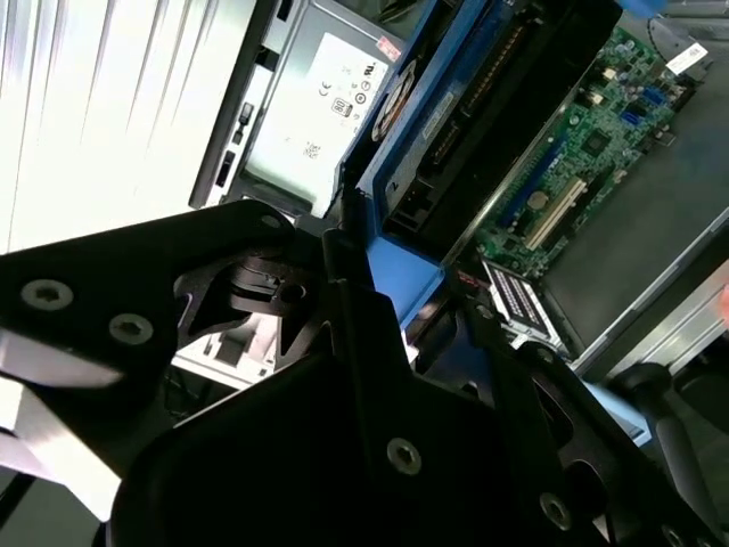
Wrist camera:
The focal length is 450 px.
camera range to the spot at (x=190, y=65) = 41.7 centimetres.
est. distance the spot at (x=162, y=376) to the spot at (x=42, y=177) = 52.6 centimetres.
the spot at (x=162, y=376) z distance from camera = 6.8 centimetres.
point-to-point distance the spot at (x=190, y=65)–the spot at (x=18, y=145) = 20.7 centimetres.
the spot at (x=87, y=455) vs the spot at (x=512, y=210) nearer = The spot at (x=87, y=455).
distance camera to the spot at (x=706, y=313) = 54.7 centimetres.
the spot at (x=18, y=145) camera distance = 45.8 centimetres.
